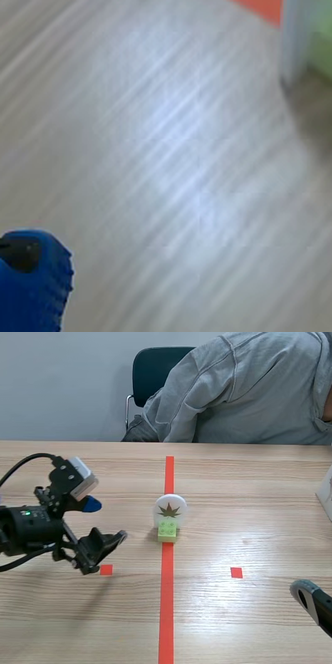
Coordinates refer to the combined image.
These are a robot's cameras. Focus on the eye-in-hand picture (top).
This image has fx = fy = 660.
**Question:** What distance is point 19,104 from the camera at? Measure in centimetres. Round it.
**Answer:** 22 cm.

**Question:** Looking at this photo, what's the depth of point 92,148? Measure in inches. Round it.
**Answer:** 8 in.

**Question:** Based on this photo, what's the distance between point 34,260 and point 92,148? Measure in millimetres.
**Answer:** 101 mm.

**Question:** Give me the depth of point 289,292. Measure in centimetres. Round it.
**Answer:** 18 cm.

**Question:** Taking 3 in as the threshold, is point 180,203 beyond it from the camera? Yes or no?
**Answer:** Yes.

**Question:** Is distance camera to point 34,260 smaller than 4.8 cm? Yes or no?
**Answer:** No.

